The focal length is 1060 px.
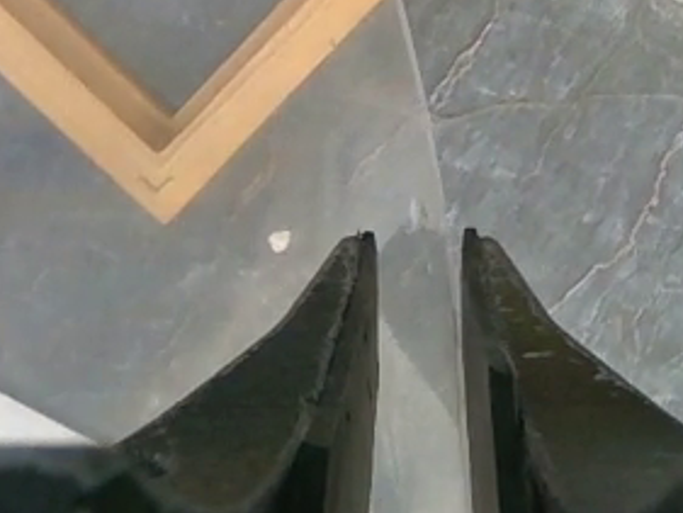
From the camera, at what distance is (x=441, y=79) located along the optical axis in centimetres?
30.7

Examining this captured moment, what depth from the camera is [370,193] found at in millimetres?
318

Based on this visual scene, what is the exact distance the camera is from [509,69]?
0.304m

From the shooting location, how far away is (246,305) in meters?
0.332

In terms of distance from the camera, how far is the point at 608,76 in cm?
30.1

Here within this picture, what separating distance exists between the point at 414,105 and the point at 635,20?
7.0 cm

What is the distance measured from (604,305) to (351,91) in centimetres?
10.1

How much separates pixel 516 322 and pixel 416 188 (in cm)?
20.7

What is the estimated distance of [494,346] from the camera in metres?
0.103

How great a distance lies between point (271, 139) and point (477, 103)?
0.206 feet

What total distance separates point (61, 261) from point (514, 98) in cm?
14.7

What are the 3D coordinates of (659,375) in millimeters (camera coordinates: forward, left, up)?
(323, -99, -37)

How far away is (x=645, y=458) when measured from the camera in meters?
0.076

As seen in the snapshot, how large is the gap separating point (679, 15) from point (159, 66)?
6.07 inches

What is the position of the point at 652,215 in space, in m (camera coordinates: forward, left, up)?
(0.311, -0.094, 0.012)

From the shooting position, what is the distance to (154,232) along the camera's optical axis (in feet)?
1.079

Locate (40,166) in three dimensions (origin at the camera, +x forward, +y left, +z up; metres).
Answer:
(0.327, 0.090, 0.028)

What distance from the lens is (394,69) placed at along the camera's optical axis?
307 millimetres
